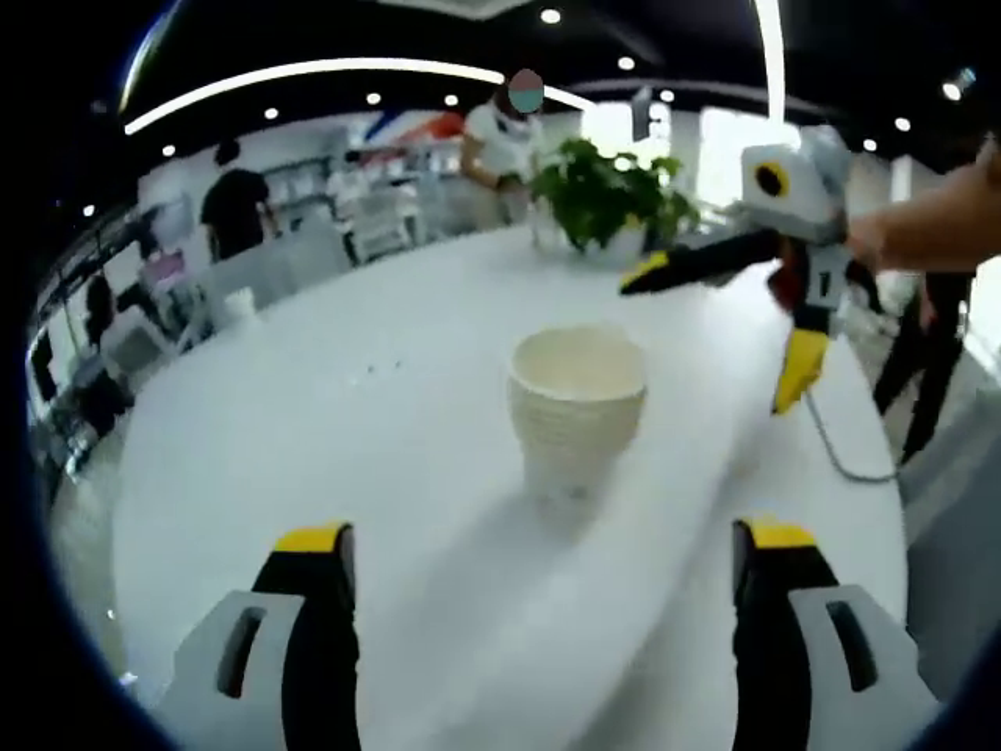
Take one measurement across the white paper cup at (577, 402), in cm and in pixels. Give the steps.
Real size ≈ 11.3 cm
Endpoints: (577, 327), (577, 504)
Size in the image = 504 − 327 = 177 px
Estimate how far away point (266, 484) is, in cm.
25.2
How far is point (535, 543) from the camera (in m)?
0.23
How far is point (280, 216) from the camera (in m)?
3.55
